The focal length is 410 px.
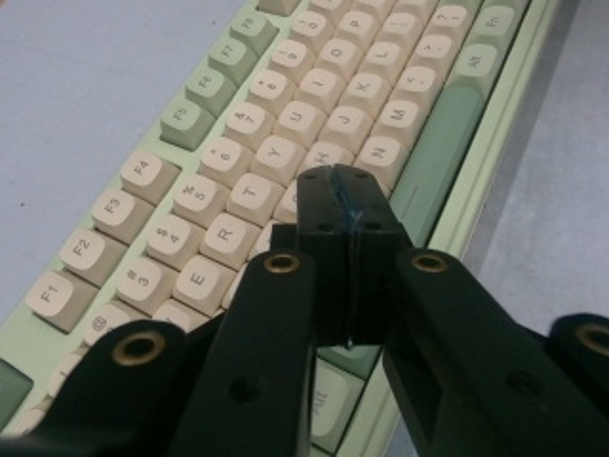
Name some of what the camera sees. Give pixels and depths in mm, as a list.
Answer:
- green space bar [438,134]: 154 mm
- cream letter keys [288,143]: 163 mm

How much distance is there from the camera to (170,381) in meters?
0.057

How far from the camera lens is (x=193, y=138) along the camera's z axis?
0.569 ft

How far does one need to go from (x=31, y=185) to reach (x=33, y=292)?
0.111 m

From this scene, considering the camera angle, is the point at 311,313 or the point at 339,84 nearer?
the point at 311,313

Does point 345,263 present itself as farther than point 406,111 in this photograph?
No

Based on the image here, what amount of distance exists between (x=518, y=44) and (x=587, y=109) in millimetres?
41

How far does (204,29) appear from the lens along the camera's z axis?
26.1cm

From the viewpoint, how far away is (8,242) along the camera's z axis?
0.216m

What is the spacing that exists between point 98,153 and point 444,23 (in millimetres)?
189

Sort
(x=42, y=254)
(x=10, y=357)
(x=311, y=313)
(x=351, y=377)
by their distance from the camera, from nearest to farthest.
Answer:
(x=311, y=313), (x=351, y=377), (x=10, y=357), (x=42, y=254)

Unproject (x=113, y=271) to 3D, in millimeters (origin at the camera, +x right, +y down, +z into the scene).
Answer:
(-72, 16, 157)

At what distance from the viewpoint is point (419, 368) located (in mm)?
77

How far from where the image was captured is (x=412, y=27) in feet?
0.586

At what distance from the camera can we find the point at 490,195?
0.168m

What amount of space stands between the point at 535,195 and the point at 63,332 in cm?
18.8

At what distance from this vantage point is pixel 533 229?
15.8cm

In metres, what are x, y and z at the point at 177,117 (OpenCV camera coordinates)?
(-0.053, -0.047, 0.173)
